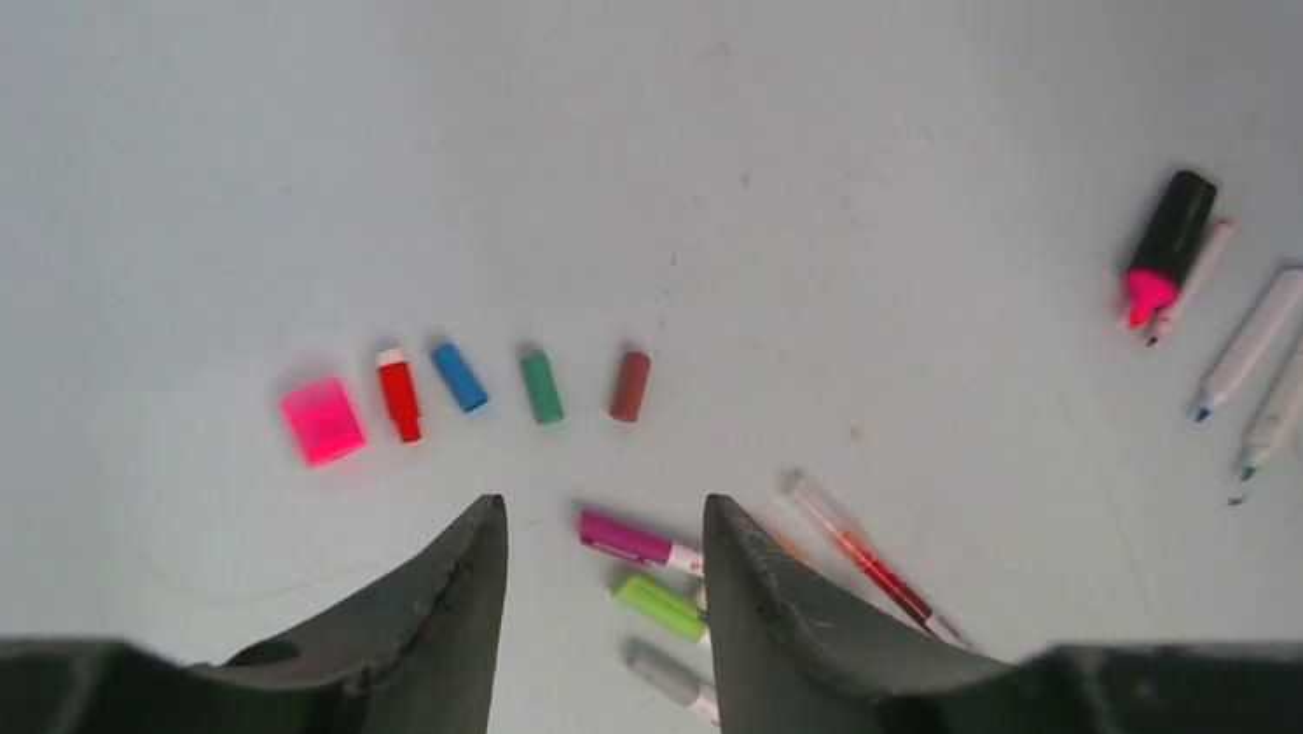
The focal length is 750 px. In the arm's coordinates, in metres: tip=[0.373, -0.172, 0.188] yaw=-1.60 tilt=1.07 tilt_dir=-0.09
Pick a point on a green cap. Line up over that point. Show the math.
Green cap: pixel (533, 366)
Spot straight below the gripper: (563, 538)
Gap right in the picture: about -0.015 m
Gap up in the picture: about 0.075 m
Picture right, in the arm's axes = (cos(yaw), sin(yaw)) = (cos(-1.60), sin(-1.60)) = (-0.029, -1.000)
Picture up, in the arm's axes = (-sin(yaw), cos(yaw)) = (1.000, -0.029)
Move = gap right * picture right + gap up * picture up = -0.015 * (-0.029, -1.000) + 0.075 * (1.000, -0.029) = (0.075, 0.013) m
New position = tip + move = (0.373, -0.172) + (0.075, 0.013) = (0.448, -0.159) m
Distance to move = sqrt(0.075^2 + 0.013^2) = 0.076 m
Lined up already (within 0.02 m)? 0.076 >= 0.02, so no
